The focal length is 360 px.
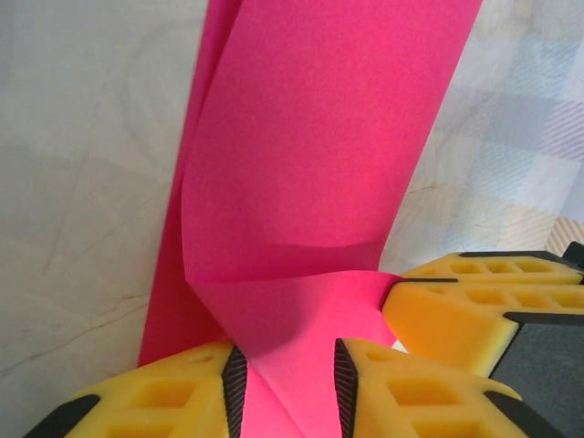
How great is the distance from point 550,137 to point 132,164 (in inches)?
13.41

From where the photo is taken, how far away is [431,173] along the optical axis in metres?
0.152

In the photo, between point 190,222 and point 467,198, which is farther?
point 467,198

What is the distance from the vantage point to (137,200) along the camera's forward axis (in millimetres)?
66

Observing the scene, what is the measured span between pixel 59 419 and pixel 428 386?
0.065 m

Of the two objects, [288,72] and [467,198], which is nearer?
[288,72]

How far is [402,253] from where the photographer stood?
6.34 inches

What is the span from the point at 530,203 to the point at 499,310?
0.943ft

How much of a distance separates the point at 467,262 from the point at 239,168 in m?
0.102

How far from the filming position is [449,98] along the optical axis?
0.456 feet

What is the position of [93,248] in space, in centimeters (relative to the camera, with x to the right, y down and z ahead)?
(-3.4, 0.5, 6.3)

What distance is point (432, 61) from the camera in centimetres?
11.7

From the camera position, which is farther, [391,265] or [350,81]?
[391,265]

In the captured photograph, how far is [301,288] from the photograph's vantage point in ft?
0.343

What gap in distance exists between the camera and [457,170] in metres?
0.173

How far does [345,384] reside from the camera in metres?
0.080

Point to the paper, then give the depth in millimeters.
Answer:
(310, 137), 90 millimeters

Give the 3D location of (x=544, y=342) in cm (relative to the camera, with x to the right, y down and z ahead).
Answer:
(7.0, 3.3, 9.6)
